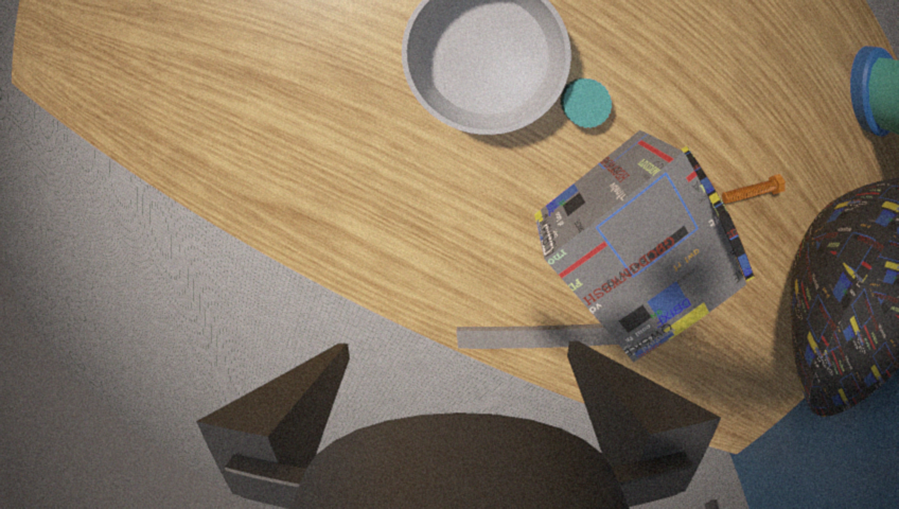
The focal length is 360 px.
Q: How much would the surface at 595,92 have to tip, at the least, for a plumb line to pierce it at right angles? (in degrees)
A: 0 degrees
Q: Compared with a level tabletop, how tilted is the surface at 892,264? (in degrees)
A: 58 degrees
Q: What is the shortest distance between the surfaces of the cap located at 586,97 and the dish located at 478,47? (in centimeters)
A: 0.7cm
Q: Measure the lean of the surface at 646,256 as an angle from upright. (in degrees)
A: 90 degrees
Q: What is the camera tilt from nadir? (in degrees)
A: 29 degrees
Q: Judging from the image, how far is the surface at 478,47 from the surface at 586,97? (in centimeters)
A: 8.0cm
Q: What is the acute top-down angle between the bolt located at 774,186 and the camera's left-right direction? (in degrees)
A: 19 degrees
